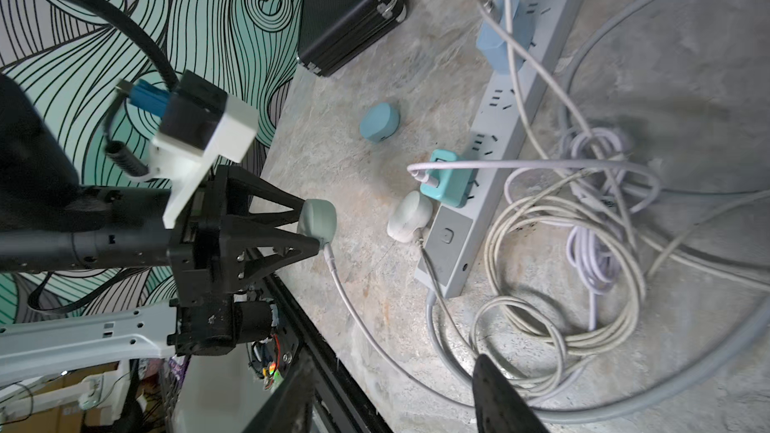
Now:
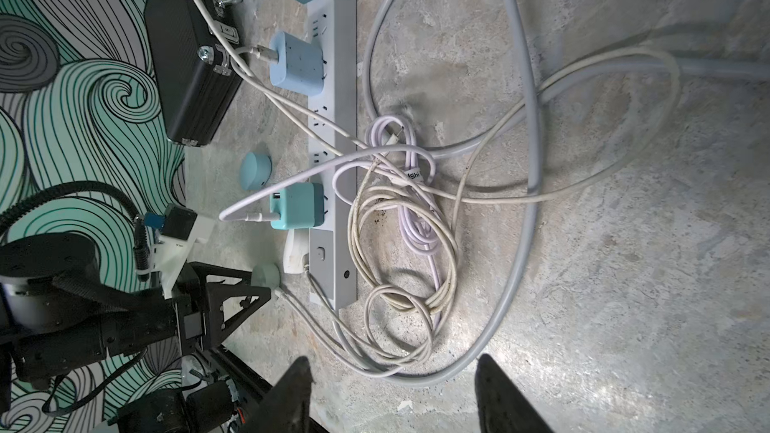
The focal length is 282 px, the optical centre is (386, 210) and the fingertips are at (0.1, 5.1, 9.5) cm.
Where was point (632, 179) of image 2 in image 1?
out of view
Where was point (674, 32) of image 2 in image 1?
out of view
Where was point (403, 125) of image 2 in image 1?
[620, 148]
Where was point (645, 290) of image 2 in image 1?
out of view
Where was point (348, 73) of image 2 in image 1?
[549, 65]
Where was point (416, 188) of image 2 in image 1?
[618, 221]
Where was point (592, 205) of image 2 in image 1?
out of view
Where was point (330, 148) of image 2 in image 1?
[503, 135]
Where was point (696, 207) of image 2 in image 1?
out of view
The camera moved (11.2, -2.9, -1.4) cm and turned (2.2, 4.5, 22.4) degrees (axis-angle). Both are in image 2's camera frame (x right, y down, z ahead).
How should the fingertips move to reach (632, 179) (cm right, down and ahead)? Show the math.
Same point in image 1: out of view, so can't triangulate
Depth ≈ 16.5 cm
Right of the camera = (x - centre x) · depth / focal length = (632 - 386) · 16.5 / 282 = 14.4 cm
Down from the camera = (y - centre y) · depth / focal length = (179 - 210) · 16.5 / 282 = -1.8 cm
From the fingertips = (right, down, depth) - fingertips = (14.4, -1.8, 16.5) - (0.1, 5.1, 9.5) = (14.3, -6.9, 7.0) cm
Would closing now pinch that exact spot? no
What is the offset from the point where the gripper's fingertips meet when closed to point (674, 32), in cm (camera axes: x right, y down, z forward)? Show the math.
Same point in image 1: out of view, so can't triangulate
Depth ≈ 15.3 cm
Right of the camera ≈ 15.7 cm
Down from the camera ≈ -9.1 cm
From the fingertips = (right, down, depth) - fingertips = (15.7, -9.1, 15.3) - (0.1, 5.1, 9.5) = (15.6, -14.2, 5.8) cm
Would closing now pinch that exact spot? no
